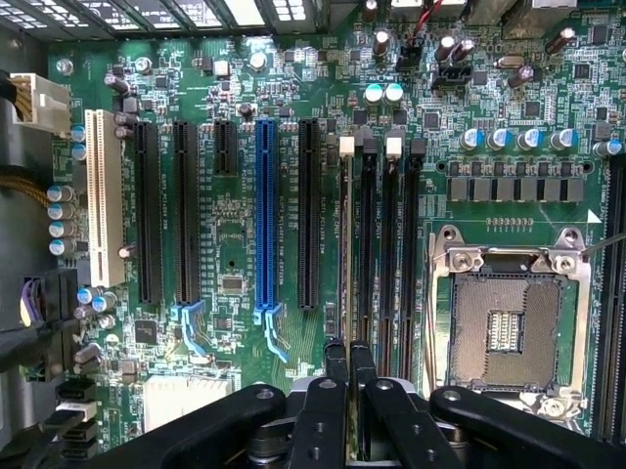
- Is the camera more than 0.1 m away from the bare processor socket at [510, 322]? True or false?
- True
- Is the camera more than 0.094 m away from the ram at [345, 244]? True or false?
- True
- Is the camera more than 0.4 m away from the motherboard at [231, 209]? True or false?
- False
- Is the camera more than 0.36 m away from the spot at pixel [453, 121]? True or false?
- False
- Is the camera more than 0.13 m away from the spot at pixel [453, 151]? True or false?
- True
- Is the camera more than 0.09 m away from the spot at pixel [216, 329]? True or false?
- True
